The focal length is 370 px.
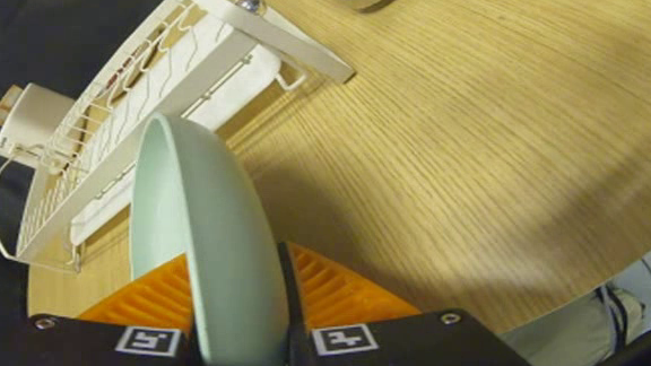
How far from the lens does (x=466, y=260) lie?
0.128 m

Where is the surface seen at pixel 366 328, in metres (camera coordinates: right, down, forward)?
(0.012, 0.040, 0.083)

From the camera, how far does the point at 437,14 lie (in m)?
0.193

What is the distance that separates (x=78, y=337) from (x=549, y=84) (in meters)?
0.186

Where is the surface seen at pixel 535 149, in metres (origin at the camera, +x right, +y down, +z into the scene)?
(0.083, -0.010, 0.128)

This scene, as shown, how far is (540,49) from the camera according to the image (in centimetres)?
14.0

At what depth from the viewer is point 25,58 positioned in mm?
640

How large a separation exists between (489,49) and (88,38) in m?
0.875

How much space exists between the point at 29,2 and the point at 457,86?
89.4cm

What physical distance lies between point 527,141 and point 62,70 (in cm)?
98.0

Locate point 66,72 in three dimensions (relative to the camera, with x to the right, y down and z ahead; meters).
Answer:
(-0.645, -0.303, 0.723)

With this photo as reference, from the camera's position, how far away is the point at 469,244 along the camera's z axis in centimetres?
13.1

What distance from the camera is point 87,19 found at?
63.4 centimetres

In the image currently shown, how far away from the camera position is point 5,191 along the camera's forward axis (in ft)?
2.723

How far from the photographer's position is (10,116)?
0.471m

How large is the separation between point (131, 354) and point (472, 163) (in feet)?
0.451

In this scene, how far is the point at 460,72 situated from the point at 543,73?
4.5 cm

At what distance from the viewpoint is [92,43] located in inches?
27.16
